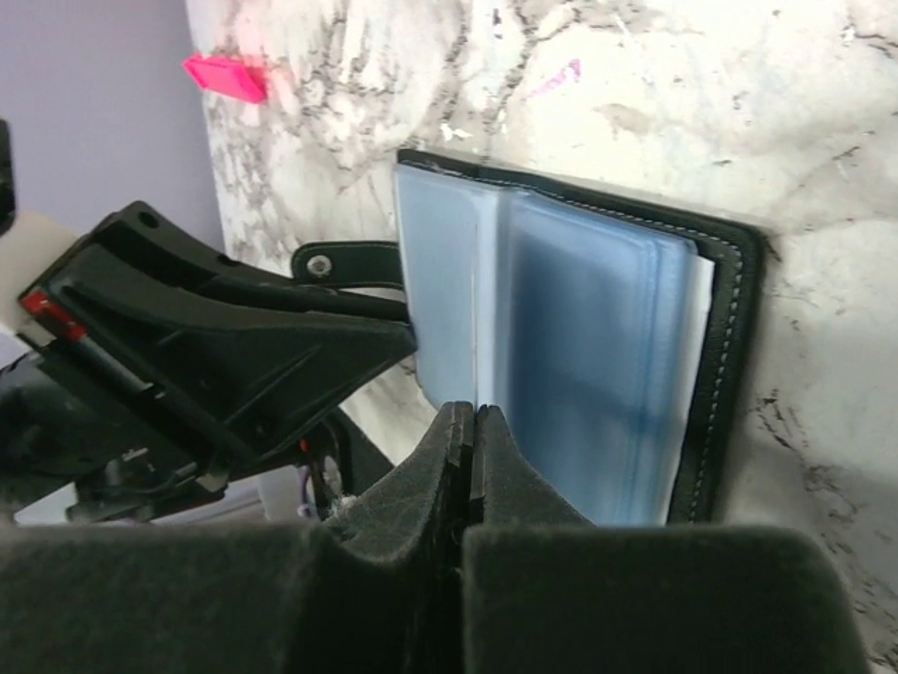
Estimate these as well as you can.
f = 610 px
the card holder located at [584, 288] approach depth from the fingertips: 1.2 in
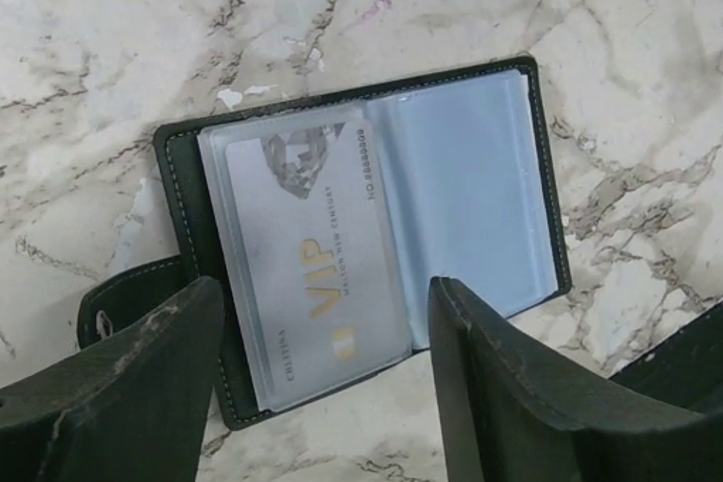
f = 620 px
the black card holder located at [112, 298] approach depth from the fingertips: 0.5 in
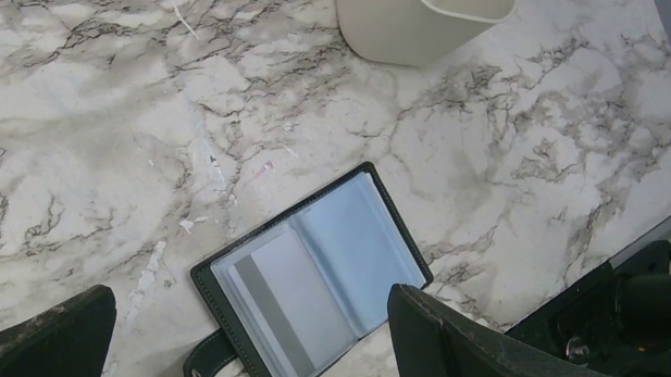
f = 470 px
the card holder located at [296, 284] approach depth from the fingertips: 3.6 in
